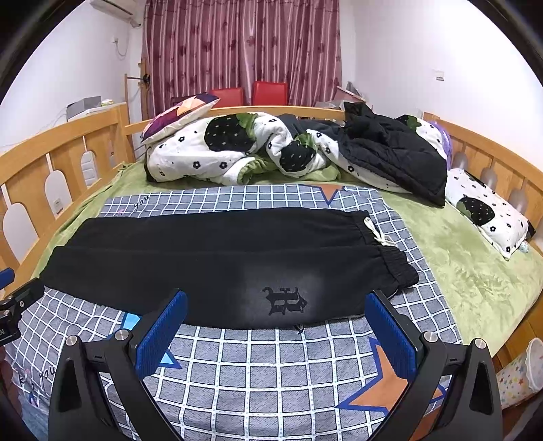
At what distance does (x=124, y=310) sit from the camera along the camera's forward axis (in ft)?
0.975

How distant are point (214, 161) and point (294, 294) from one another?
1.707 feet

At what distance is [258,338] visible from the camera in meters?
0.291

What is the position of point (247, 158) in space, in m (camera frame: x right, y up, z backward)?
(-0.098, 0.254, -0.702)

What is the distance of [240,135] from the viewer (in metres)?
0.656

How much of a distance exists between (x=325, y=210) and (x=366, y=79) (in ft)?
7.119

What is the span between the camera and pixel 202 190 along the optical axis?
0.654 m

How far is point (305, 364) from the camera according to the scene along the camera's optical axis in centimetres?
25.5

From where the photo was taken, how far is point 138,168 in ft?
2.967

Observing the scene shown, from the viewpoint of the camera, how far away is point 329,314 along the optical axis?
0.315 metres

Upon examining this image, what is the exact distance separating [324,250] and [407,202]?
0.519m

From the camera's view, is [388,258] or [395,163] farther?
[395,163]

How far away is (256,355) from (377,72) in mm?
2449

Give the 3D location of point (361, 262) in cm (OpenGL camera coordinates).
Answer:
(16.9, -6.2, -38.9)

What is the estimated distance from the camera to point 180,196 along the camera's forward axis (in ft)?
2.074

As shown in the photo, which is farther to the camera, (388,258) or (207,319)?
(388,258)

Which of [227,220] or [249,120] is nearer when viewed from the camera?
[227,220]
